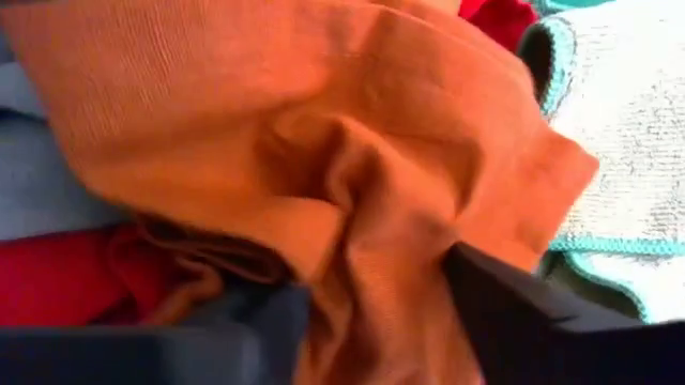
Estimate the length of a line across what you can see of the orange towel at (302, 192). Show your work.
Real span ≈ 13.5 cm
Edges: (93, 192), (579, 192)
Span in pixels = 579 − 93 = 486 px
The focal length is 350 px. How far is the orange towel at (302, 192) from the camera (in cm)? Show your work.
Distance = focal length × real span / span in pixels = 350 × 13.5 / 486 = 9.7 cm
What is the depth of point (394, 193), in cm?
9.0
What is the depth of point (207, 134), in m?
0.09
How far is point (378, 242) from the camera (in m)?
0.09
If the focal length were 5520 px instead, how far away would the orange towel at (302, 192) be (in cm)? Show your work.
Distance = focal length × real span / span in pixels = 5520 × 13.5 / 486 = 153.3 cm
